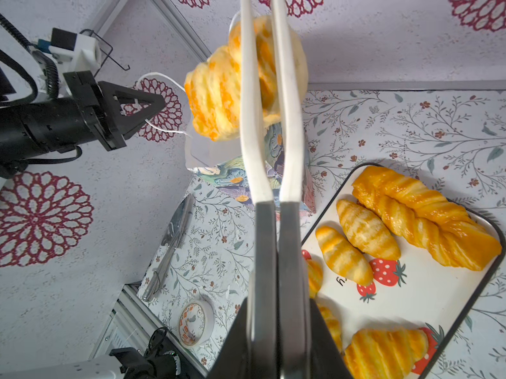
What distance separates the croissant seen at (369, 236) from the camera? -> Around 15.2 in
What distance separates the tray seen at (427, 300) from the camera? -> Around 13.9 in
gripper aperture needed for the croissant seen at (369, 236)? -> Around 2.6 in
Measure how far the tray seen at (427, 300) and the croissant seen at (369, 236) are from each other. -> Around 5.0 in
